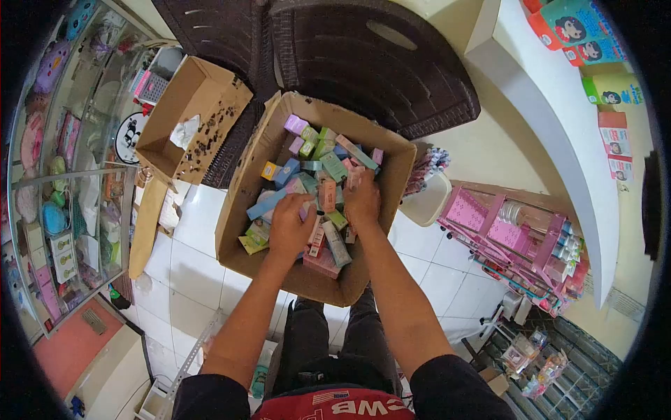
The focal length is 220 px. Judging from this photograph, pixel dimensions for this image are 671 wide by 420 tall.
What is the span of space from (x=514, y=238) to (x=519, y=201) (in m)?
0.252

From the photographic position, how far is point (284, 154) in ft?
2.186

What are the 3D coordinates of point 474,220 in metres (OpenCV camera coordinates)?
(0.741, 0.078, 0.928)

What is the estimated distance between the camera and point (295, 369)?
1.468 feet

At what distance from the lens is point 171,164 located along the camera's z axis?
0.565 metres

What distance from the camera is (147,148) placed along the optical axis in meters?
0.466

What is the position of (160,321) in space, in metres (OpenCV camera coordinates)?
(-1.257, 0.855, 1.035)

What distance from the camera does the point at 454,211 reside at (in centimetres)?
89.6

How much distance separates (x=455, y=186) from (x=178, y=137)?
1.140 m

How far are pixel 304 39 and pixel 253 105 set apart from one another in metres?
0.370

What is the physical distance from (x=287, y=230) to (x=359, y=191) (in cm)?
19.4

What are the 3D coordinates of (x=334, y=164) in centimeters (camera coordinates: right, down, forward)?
(0.9, -10.8, 56.1)

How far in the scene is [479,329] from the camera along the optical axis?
59.72 inches

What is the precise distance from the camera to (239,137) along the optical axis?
624 mm

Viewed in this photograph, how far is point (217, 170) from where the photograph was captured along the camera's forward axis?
63.0cm

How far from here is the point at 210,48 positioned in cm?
44.7

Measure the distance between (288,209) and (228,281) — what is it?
1.064m
